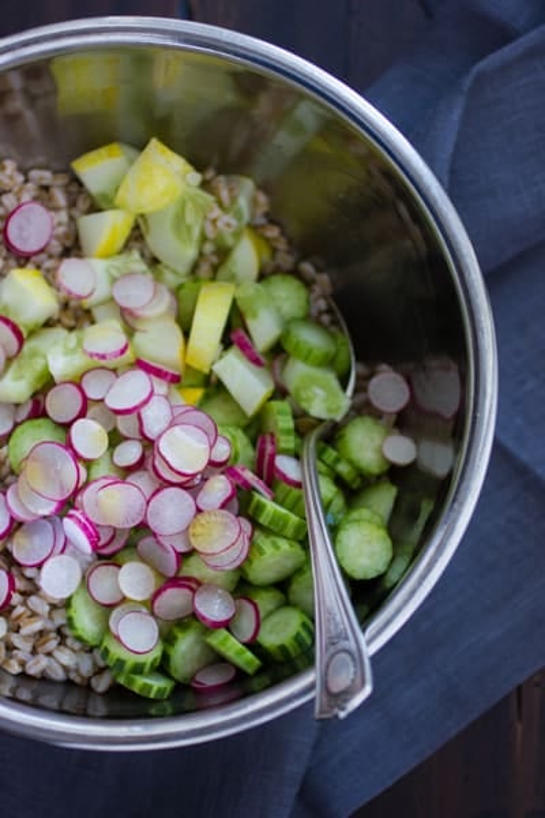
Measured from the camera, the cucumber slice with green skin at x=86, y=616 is 82.4 cm away.
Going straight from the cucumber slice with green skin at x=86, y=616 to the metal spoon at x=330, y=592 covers 14.0 cm.
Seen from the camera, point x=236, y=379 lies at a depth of 85.4 cm.
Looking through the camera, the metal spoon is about 75.5 cm away.
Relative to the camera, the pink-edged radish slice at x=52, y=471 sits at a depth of 81.6 cm.
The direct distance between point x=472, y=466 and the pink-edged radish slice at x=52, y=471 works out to 20.8 cm.
